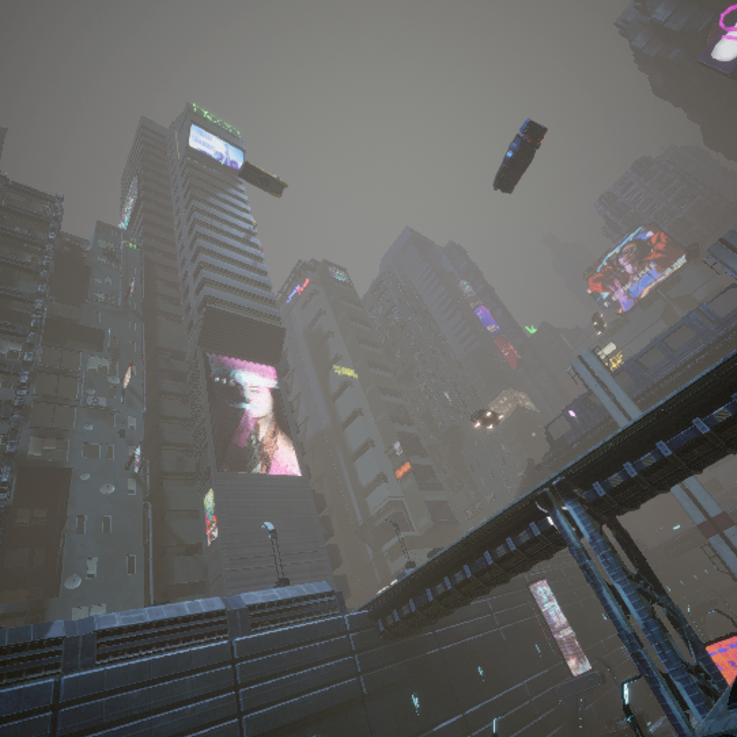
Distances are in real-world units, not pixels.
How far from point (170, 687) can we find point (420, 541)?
4711cm

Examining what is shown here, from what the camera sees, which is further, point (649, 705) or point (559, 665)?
point (649, 705)

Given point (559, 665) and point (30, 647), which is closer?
point (30, 647)

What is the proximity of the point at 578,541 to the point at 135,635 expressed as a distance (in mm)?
17638

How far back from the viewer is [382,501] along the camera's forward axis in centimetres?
6056

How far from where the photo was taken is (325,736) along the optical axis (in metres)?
18.3

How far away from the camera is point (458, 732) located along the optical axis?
21.5 metres

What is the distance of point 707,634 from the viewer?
4560 centimetres

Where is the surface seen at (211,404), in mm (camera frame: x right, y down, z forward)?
(-20682, 4955, 59162)

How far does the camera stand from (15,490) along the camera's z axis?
3232cm

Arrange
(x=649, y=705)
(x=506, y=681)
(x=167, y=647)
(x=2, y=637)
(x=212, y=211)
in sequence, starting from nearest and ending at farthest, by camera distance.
(x=2, y=637) < (x=167, y=647) < (x=506, y=681) < (x=649, y=705) < (x=212, y=211)

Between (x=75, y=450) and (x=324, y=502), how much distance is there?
73.2 feet

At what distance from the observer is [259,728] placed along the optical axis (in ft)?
55.8

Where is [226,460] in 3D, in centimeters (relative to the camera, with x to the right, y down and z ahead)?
(-1963, 1298, 6166)

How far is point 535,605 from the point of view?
3155 cm

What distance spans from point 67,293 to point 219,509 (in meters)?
29.3

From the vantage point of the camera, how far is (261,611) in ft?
67.7

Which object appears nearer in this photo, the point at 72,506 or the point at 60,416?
the point at 72,506

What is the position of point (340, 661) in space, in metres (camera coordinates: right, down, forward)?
(-1.30, 14.20, 20.60)

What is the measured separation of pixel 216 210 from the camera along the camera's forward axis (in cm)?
6203

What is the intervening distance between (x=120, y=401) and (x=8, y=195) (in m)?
27.2

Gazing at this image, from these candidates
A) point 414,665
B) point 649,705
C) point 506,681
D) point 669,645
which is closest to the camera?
point 669,645

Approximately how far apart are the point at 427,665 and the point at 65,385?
112 feet
